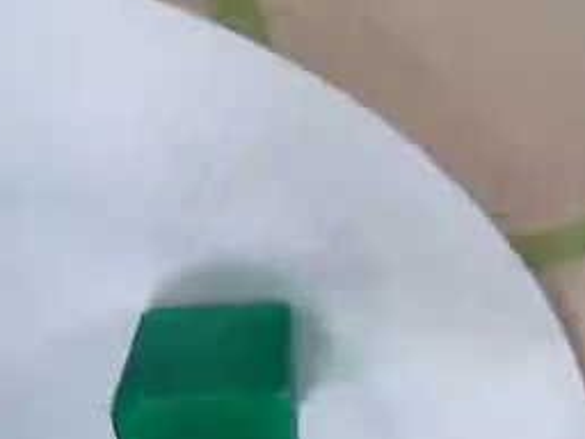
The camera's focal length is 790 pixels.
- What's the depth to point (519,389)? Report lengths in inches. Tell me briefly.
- Point (519,389) sits 4.3 inches from the camera.
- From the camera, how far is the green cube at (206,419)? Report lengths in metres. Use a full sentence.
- From the viewpoint of this photo, the green cube at (206,419) is 0.086 metres away.
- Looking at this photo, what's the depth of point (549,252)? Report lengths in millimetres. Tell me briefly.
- Looking through the camera, point (549,252) is about 108 millimetres away.
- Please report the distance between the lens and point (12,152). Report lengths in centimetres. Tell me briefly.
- From the lens, point (12,152) is about 9.0 centimetres away.
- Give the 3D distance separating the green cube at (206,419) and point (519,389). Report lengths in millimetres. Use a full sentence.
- In the real scene, the green cube at (206,419) and point (519,389) are separated by 46 millimetres, point to point.
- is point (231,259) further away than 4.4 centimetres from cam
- Yep.
